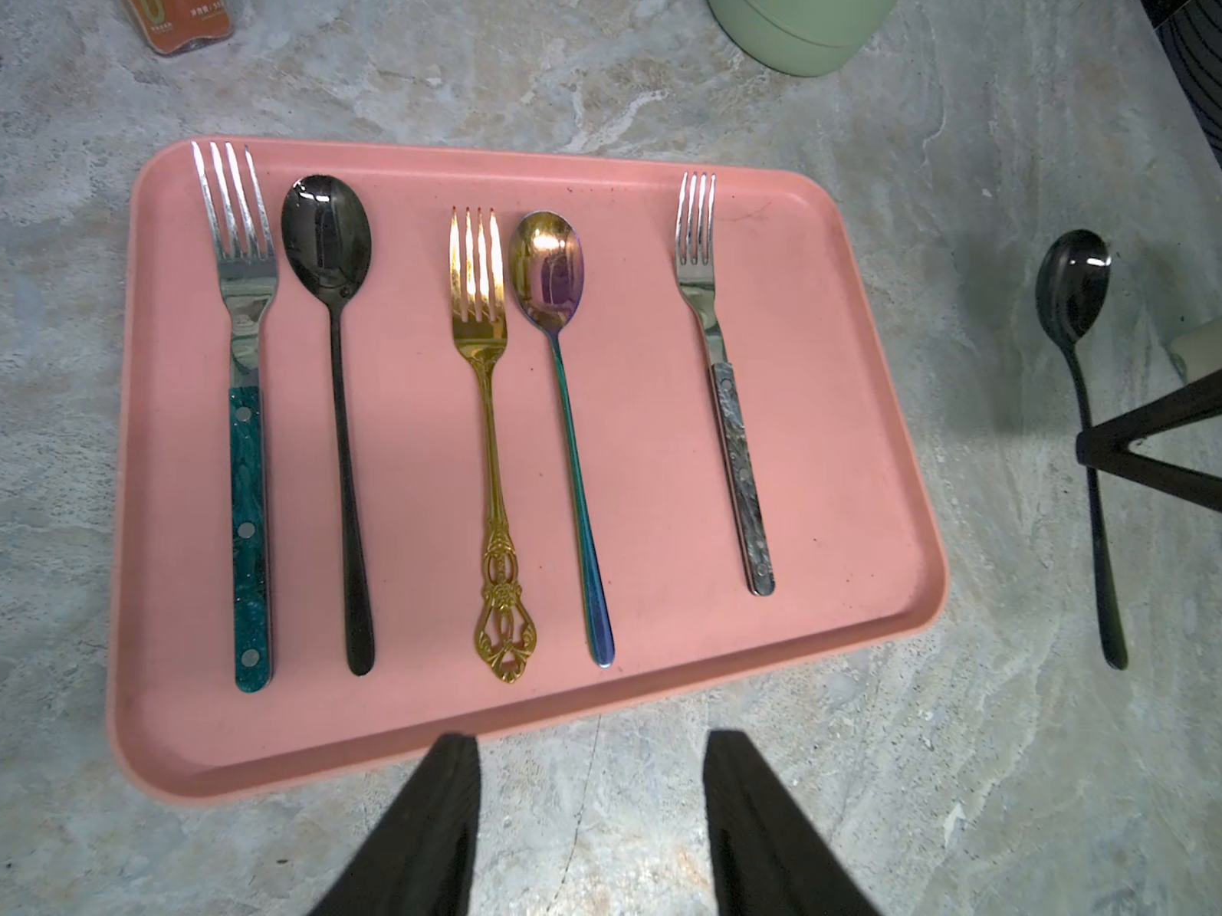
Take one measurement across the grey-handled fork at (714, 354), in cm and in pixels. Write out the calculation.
True size ≈ 22.9 cm
Opposite edges: (688, 173), (748, 585)
Size in pixels = √((748 - 688)² + (585 - 173)²) = 416 px
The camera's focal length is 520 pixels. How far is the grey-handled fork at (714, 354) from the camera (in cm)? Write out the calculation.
Distance from the camera = focal length × true size / size in pixels = 520 × 22.9 / 416 = 28.6 cm
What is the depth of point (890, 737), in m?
0.26
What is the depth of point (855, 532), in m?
0.28
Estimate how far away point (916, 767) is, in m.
0.26
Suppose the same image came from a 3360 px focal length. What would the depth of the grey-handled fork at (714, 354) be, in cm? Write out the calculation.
Distance from the camera = focal length × true size / size in pixels = 3360 × 22.9 / 416 = 185.0 cm
